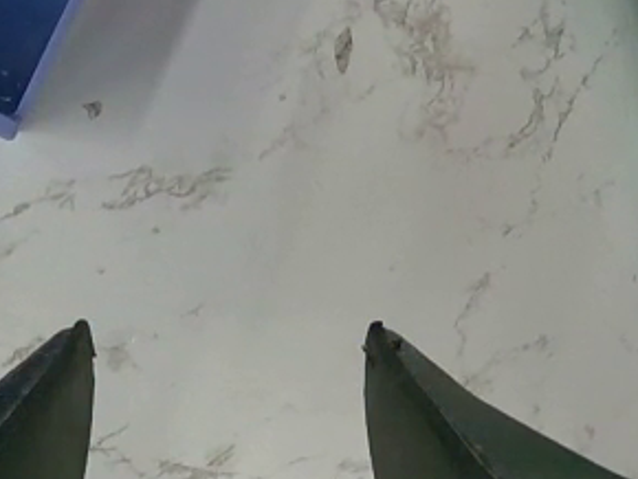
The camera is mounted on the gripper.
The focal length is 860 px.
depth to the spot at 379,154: 0.28 m.
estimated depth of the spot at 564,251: 0.31 m.
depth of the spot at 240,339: 0.28 m.
